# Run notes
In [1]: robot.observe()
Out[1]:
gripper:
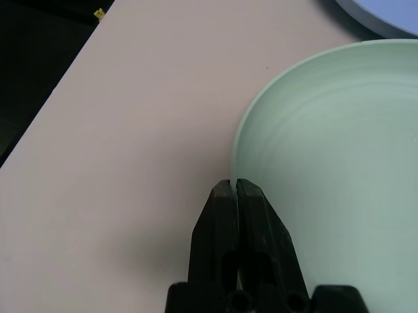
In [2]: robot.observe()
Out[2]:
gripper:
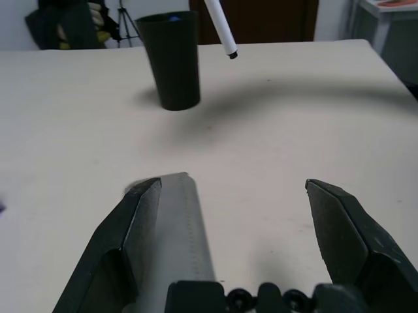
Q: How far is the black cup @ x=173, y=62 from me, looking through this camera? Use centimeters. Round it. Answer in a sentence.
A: Its depth is about 31 cm.
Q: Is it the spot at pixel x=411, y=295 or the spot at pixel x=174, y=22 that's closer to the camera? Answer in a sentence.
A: The spot at pixel x=411, y=295 is nearer the lens.
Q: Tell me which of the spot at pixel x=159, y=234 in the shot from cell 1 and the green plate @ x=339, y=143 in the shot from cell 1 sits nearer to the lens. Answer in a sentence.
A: The spot at pixel x=159, y=234 in the shot from cell 1 is closer to the camera.
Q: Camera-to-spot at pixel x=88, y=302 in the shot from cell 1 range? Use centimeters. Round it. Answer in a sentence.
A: It's 13 cm away.
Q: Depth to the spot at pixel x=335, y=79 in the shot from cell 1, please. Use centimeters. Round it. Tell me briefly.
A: Maybe 18 cm.
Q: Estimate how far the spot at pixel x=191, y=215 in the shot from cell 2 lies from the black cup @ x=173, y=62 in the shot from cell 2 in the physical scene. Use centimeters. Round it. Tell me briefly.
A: roughly 21 cm
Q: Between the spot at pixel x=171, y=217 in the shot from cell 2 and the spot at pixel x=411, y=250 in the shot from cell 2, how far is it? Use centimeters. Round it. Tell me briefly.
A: Approximately 15 cm.
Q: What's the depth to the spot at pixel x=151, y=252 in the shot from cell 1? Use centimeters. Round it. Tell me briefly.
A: Estimated at 13 cm.
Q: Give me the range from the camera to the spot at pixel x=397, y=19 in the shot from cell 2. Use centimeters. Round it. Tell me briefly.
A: 104 cm, roughly.
